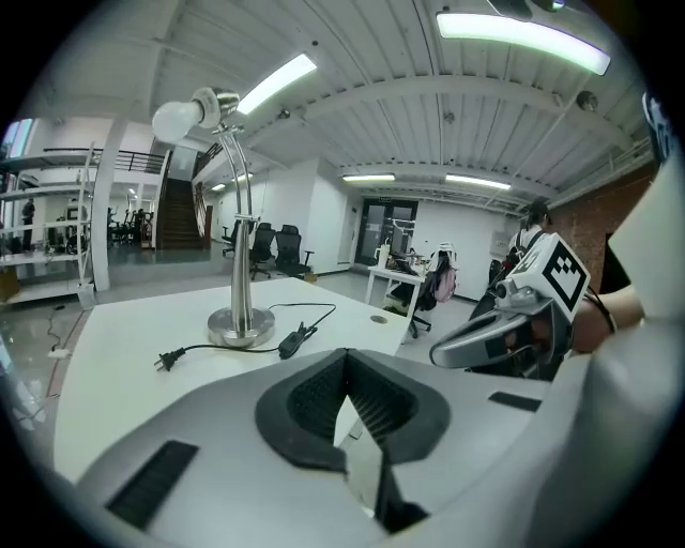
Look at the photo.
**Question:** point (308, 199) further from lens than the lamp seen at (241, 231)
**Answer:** Yes.

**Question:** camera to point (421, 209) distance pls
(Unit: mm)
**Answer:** About 4273 millimetres from the camera.

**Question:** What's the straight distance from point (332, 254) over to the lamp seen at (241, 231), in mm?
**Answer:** Close to 4148 millimetres.

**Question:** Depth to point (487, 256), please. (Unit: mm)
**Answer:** Its depth is about 3498 millimetres.

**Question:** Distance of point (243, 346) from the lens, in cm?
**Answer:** 26.3 centimetres from the camera.

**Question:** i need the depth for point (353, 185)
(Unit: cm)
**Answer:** I'd say 446.3 centimetres.

